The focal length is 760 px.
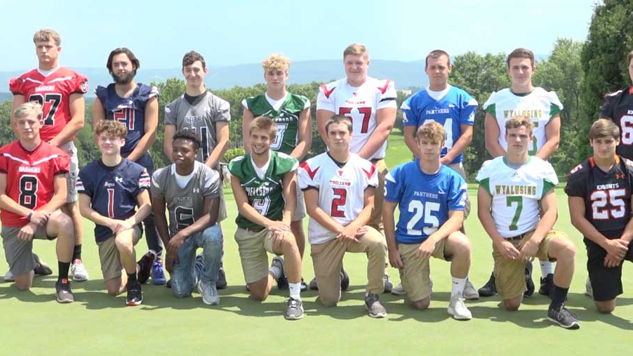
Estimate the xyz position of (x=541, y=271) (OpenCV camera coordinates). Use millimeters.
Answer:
(1934, 803, 6636)

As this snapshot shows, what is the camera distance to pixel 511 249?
5.65 meters

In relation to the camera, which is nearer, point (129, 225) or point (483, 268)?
point (129, 225)

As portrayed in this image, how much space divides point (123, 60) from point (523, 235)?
3885 mm

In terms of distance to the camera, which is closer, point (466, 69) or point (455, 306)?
point (455, 306)

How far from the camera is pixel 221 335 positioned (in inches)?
191

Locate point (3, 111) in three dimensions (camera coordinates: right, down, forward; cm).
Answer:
(-3182, -671, 7557)

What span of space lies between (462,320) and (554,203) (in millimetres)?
1207

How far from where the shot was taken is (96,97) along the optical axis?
22.3 feet

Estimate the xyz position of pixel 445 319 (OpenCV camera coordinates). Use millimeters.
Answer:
(912, 996, 5409)

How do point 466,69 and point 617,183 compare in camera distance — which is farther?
point 466,69

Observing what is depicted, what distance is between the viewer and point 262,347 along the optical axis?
4.58m

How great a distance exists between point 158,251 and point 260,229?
4.83 ft

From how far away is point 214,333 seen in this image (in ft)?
16.1

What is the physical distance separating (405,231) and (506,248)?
77 cm

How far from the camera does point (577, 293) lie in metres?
6.39

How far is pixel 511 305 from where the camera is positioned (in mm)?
5749

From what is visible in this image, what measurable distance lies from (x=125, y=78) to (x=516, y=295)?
396 centimetres

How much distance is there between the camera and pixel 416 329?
5.10 m

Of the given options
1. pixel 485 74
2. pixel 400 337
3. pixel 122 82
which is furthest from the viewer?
pixel 485 74

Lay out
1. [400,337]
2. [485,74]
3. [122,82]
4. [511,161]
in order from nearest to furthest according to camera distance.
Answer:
[400,337]
[511,161]
[122,82]
[485,74]

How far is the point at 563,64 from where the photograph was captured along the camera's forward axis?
6193 centimetres

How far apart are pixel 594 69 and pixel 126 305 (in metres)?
35.3
